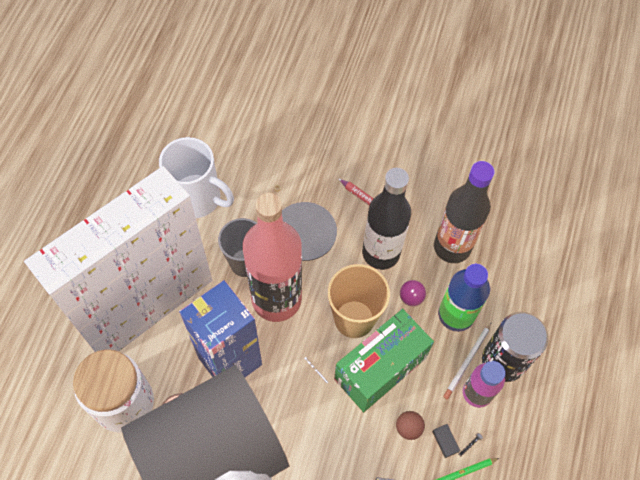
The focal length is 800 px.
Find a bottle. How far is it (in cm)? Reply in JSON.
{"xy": [464, 215], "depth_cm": 109.8}
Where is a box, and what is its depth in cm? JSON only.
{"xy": [126, 263], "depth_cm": 98.1}
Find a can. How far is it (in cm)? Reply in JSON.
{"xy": [517, 344], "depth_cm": 104.9}
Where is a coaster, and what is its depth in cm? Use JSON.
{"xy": [312, 228], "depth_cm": 124.8}
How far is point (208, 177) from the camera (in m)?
1.17
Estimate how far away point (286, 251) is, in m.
1.00
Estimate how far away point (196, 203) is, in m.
1.21
